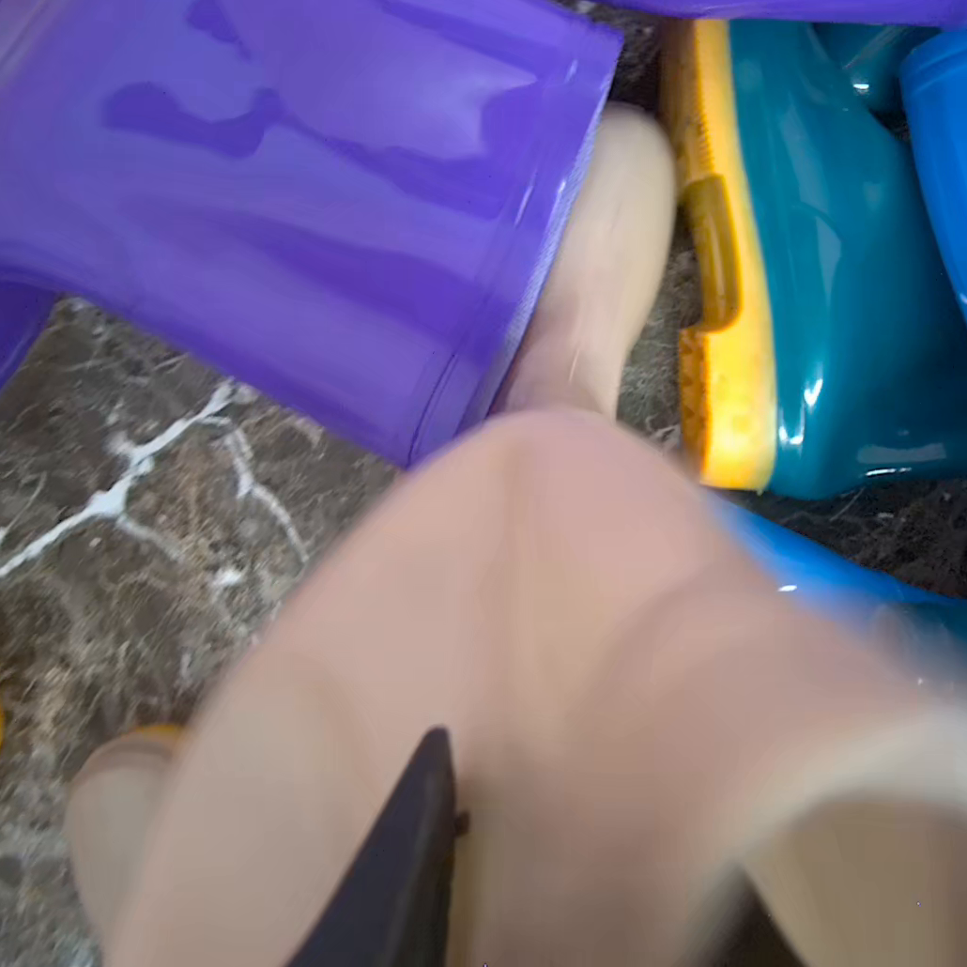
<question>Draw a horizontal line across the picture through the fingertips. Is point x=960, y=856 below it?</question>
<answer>yes</answer>
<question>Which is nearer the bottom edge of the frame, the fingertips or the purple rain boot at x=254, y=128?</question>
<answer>the fingertips</answer>
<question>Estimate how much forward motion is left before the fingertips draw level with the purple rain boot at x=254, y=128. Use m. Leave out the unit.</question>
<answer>0.172</answer>
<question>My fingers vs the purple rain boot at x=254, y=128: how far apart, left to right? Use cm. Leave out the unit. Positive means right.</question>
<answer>-10.0</answer>
